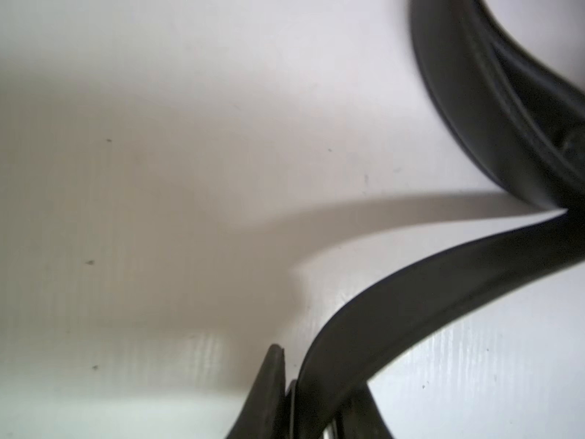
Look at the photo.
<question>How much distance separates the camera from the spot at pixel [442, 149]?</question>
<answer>Somewhere near 0.120 m.</answer>
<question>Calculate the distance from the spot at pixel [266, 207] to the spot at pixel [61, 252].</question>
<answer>They're about 0.090 m apart.</answer>
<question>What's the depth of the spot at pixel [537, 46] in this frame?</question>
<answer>Looks like 0.121 m.</answer>
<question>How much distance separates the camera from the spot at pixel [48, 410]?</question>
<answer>0.116 m from the camera.</answer>
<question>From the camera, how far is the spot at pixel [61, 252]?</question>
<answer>Depth: 0.114 m.</answer>
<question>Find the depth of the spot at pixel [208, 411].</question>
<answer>About 0.121 m.</answer>
